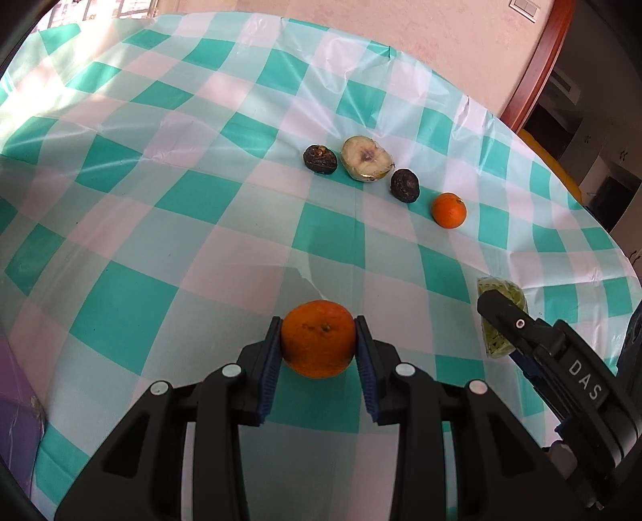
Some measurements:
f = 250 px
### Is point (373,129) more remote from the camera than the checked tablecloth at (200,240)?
yes

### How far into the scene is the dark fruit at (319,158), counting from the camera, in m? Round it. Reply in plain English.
Somewhere near 0.24 m.

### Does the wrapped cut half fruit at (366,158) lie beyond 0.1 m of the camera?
yes

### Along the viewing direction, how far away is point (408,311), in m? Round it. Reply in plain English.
Looks like 0.17 m.

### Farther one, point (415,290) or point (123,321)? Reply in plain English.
Point (415,290) is the farther one.

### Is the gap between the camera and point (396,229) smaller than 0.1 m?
no

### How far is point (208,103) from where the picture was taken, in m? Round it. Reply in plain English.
0.21 m or so.

